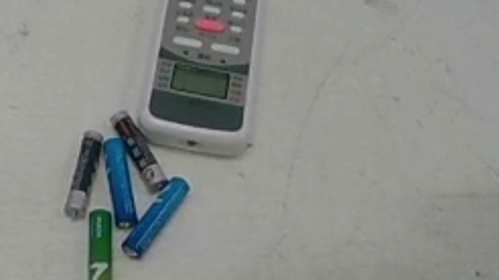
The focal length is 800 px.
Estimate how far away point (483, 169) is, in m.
0.40
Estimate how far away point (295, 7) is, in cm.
42.8
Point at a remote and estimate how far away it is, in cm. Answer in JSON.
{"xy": [203, 74], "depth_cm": 38.2}
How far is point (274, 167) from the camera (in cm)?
38.2
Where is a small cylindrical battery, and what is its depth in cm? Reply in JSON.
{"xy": [122, 122], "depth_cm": 37.4}
